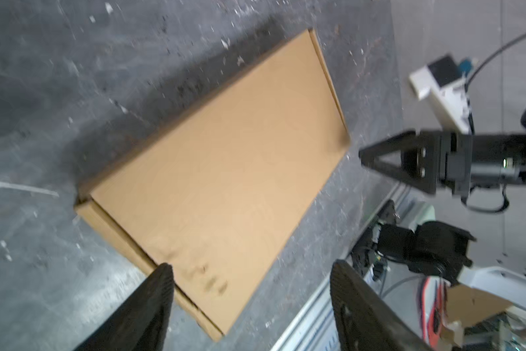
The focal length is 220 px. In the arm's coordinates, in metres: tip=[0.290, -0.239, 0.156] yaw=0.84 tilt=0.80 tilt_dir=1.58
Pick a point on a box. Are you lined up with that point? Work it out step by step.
Box: at (203, 204)
Going straight down, the gripper lands at: (174, 225)
Error right in the image ≈ 0.024 m
Error up in the image ≈ 0.012 m
Image right, in the arm's axes = (cos(yaw), sin(yaw)) = (cos(0.84), sin(0.84)) = (0.667, 0.745)
Image up, in the arm's axes = (-sin(yaw), cos(yaw)) = (-0.745, 0.667)
Move = error right × image right + error up × image up = 0.024 × (0.667, 0.745) + 0.012 × (-0.745, 0.667) = (0.007, 0.026) m
New position = tip + move = (0.290, -0.239) + (0.007, 0.026) = (0.297, -0.213) m
Distance to move = √(0.007² + 0.026²) = 0.027 m
Lined up (within 0.02 m)? 0.027 ≥ 0.02, so no
